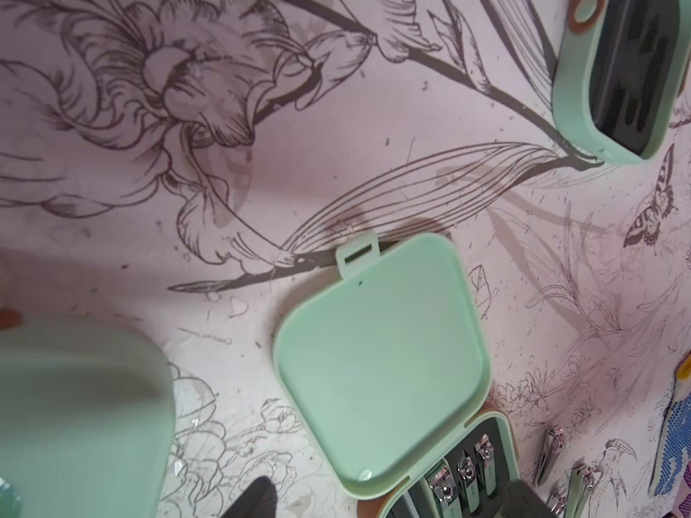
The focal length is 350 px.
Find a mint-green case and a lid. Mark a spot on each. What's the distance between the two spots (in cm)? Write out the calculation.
Mint-green case: pixel (572, 79), depth: about 19.0 cm
Lid: pixel (383, 367), depth: about 18.3 cm
Difference across the image: about 17.9 cm
Depth difference = 19.0 - 18.3 = 0.7 cm
Distance = sqrt(difference across the image^2 + depth difference^2) = sqrt(17.9^2 + 0.7^2) = 17.9 cm
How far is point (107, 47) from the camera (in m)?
0.101
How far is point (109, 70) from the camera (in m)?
0.103
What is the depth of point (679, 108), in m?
0.282
